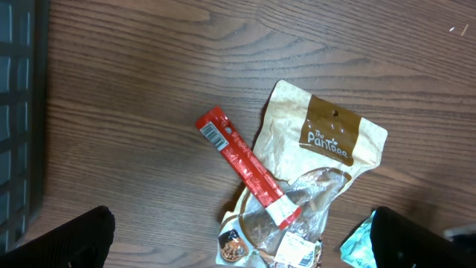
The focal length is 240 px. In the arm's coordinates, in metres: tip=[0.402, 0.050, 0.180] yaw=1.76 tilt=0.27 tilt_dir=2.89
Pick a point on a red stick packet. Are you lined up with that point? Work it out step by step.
Red stick packet: at (213, 125)
Spot straight below the gripper: (219, 131)
Offset right in the image ~ -0.006 m
Offset up in the image ~ 0.006 m
Image right, in the arm's axes = (cos(yaw), sin(yaw)) = (cos(1.76), sin(1.76)) = (-0.188, 0.982)
Image up, in the arm's axes = (-sin(yaw), cos(yaw)) = (-0.982, -0.188)
Move = offset right * image right + offset up * image up = -0.006 * (-0.188, 0.982) + 0.006 * (-0.982, -0.188) = (-0.005, -0.007) m
Goal = tip + move = (0.402, 0.050) + (-0.005, -0.007) = (0.397, 0.043) m
Distance to move = sqrt((-0.005)**2 + (-0.007)**2) = 0.009 m
Lined up (within 0.02 m)? 0.009 < 0.02, so yes
